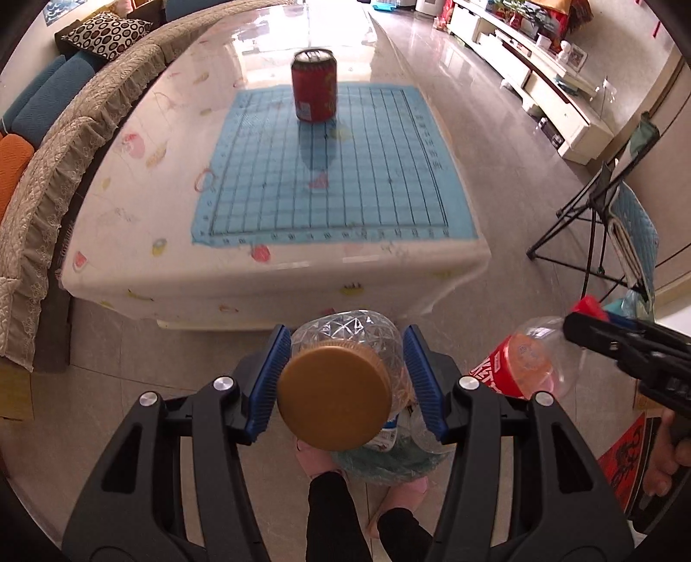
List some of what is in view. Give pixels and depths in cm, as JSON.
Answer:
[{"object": "red can", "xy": [314, 91], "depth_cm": 30.2}, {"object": "blue grid mat", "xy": [333, 186], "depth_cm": 32.2}, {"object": "tan cap", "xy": [335, 400], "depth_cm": 7.6}, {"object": "teal bag", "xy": [385, 465], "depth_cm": 37.6}]

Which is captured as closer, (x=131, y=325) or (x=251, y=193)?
(x=251, y=193)

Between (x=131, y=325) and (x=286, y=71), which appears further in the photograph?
(x=131, y=325)

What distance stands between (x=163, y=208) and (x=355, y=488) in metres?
0.774

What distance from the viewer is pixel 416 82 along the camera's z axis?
43.8cm

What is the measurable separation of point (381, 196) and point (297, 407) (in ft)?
0.927

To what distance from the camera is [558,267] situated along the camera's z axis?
0.808 m

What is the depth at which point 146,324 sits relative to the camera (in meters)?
0.673

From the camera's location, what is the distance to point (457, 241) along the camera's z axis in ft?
0.985

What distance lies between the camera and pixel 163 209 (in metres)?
0.306

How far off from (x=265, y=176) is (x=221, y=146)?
0.112 m

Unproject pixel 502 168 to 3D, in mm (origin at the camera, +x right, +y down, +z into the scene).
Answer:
(686, -448, 973)

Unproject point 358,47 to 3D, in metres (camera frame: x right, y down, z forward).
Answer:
(0.030, -0.570, 0.505)

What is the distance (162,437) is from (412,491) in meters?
0.743

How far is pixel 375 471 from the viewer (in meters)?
0.347

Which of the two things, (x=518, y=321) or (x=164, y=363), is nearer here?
(x=164, y=363)

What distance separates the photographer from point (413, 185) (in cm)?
32.9

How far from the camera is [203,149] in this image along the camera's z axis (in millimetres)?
348
